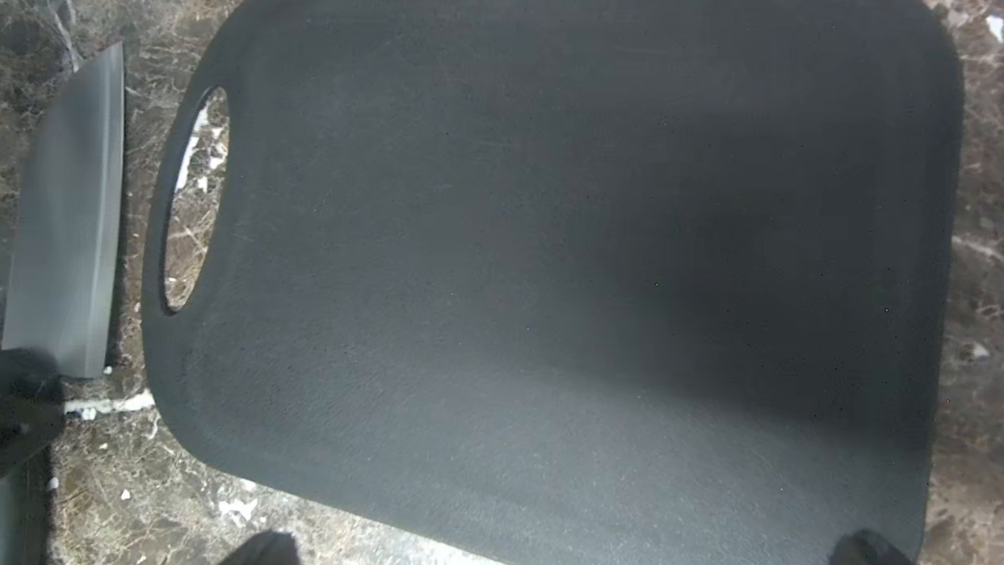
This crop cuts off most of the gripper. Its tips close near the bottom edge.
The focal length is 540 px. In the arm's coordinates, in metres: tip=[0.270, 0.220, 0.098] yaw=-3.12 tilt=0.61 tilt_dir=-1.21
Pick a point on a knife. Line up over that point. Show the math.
Knife: pixel (65, 220)
Spot straight below the gripper: (619, 434)
Offset right in the image ≈ -0.266 m
Offset up in the image ≈ 0.076 m
Image right, in the arm's axes = (cos(yaw), sin(yaw)) = (cos(-3.12), sin(-3.12)) = (-1.000, -0.022)
Image up, in the arm's axes = (-sin(yaw), cos(yaw)) = (0.022, -1.000)
Move = offset right × image right + offset up × image up = -0.266 × (-1.000, -0.022) + 0.076 × (0.022, -1.000) = (0.268, -0.070) m
New position = tip + move = (0.270, 0.220) + (0.268, -0.070) = (0.538, 0.150) m
Distance to move = √(0.268² + (-0.070)²) = 0.277 m
Lined up before moving (within 0.02 m)? 0.277 ≥ 0.02, so no
